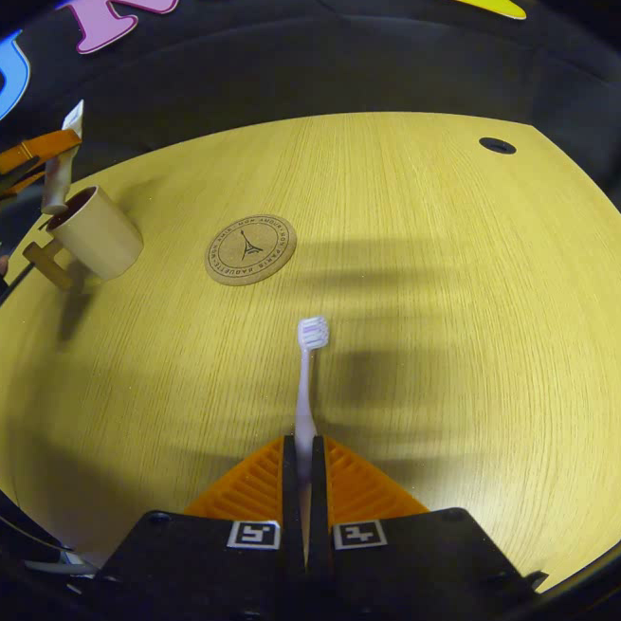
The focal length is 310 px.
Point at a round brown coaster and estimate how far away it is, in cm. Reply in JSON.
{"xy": [249, 250], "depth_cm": 28.3}
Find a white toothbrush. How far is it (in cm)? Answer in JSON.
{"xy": [313, 326], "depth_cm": 20.9}
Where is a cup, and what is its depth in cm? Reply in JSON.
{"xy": [94, 231], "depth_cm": 25.6}
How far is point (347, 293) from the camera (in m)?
0.235
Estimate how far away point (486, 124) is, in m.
0.341
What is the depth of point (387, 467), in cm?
15.9
